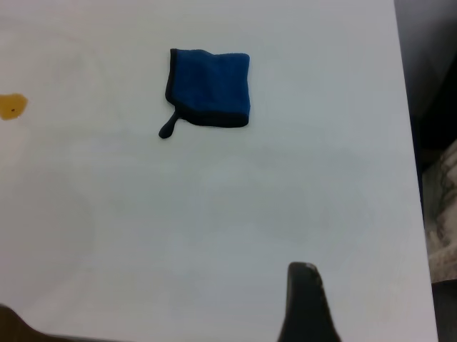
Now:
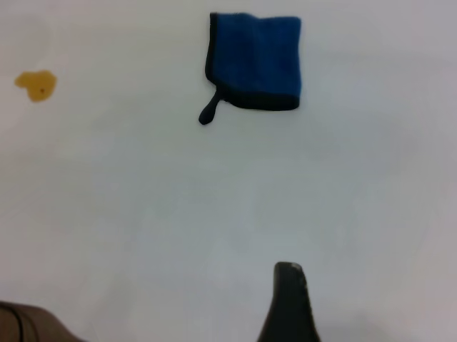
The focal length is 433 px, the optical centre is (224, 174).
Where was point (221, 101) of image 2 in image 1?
[179, 119]
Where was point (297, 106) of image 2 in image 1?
[246, 123]
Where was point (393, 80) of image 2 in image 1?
[326, 103]
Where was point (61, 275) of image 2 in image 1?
[21, 273]
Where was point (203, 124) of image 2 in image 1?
[163, 138]
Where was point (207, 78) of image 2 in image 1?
[167, 100]
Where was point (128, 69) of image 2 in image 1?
[96, 93]
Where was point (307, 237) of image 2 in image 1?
[257, 232]
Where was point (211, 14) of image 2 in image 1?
[171, 50]
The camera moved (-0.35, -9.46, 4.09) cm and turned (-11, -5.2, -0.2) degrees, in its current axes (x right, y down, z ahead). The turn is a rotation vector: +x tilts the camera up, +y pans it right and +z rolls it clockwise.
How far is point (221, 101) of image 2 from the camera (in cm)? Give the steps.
Same point in image 1: (179, 119)
Lens distortion: small
With the camera's turn undone = (179, 119) rotated by (11, 5.2, 0.2) degrees = (218, 32)
Shift in y = 32 - 101 = -69 px
Pixels from centre = 32 - 174 = -142 px
Depth = (focal length * move down - pixels from centre * move ahead) / shift = (433 * (-9.46) - (-142) * 4.09) / (-69) = (-4096.18 - (-580.78)) / (-69) = -3515.4 / (-69) = 50.9 cm
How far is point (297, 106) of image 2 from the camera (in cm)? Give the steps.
Same point in image 1: (246, 123)
Lens distortion: small
With the camera's turn undone = (246, 123) rotated by (11, 5.2, 0.2) degrees = (288, 35)
Shift in y = 35 - 106 = -71 px
Pixels from centre = 35 - 174 = -139 px
Depth = (focal length * move down - pixels from centre * move ahead) / shift = (433 * (-9.46) - (-139) * 4.09) / (-71) = (-4096.18 - (-568.51)) / (-71) = -3527.67 / (-71) = 49.7 cm
